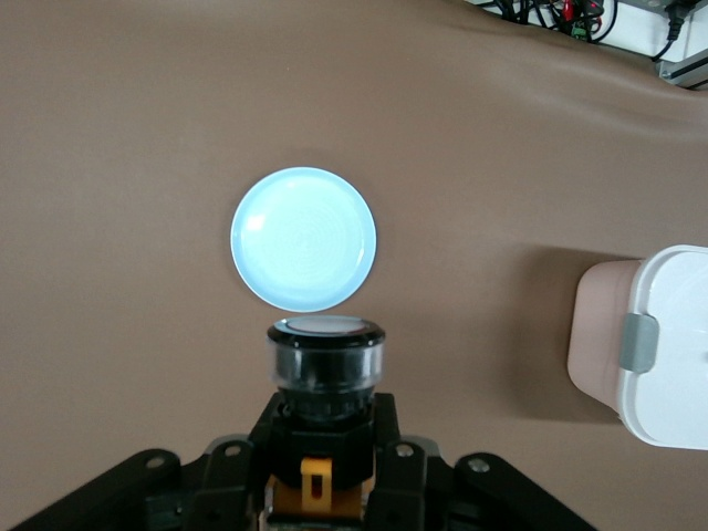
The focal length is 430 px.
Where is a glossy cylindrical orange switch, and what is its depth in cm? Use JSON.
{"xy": [325, 365], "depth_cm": 12.5}
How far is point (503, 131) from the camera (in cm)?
61.3
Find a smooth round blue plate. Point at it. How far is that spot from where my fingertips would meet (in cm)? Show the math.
Where the fingertips would meet: pixel (330, 432), depth ≈ 16.4 cm
Smooth round blue plate: pixel (303, 238), depth ≈ 56.5 cm
Forward = object depth - fingertip depth = 56.5 - 16.4 = 40.1 cm
Right of the fingertips ≈ -6.0 cm
Down from the fingertips ≈ -10.4 cm
Straight-line distance = sqrt(forward^2 + right^2 + down^2) = sqrt(40.1^2 + (-6.0)^2 + (-10.4)^2) = 41.9 cm
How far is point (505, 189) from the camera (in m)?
0.617
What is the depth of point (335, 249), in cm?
57.2
